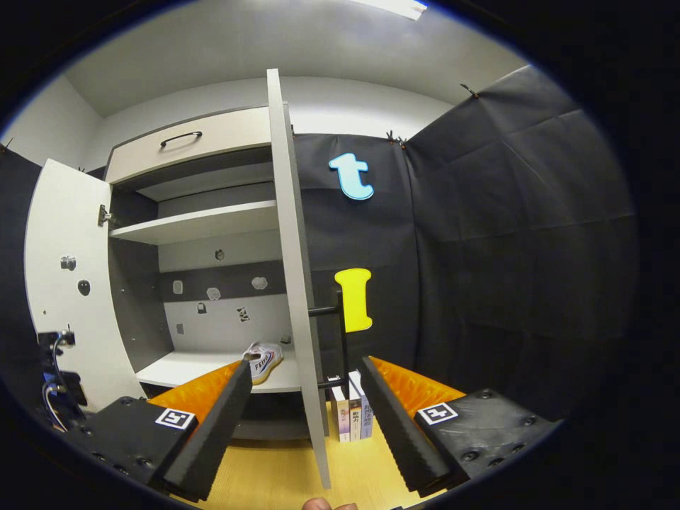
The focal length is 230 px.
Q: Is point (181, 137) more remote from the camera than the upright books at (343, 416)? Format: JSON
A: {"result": false}
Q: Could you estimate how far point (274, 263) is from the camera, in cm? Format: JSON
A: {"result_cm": 70.7}
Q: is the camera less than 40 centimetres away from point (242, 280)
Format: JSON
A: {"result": false}
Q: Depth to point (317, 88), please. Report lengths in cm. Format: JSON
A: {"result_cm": 112.8}
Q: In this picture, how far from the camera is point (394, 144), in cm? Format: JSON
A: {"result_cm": 116.6}
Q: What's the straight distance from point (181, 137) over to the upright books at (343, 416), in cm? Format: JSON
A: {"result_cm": 93.1}
